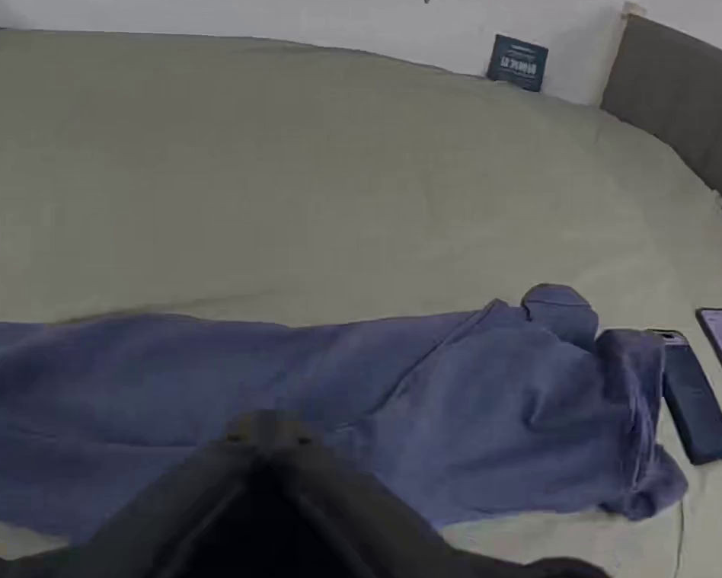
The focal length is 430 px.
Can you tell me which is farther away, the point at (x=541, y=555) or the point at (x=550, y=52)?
the point at (x=550, y=52)

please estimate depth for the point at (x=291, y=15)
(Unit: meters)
0.962 m

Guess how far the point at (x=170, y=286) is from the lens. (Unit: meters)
0.297 m

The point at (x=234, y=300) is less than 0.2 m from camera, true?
no

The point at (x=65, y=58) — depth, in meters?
0.630 m

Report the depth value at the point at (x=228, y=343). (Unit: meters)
0.249 m

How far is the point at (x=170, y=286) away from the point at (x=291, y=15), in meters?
0.972 m

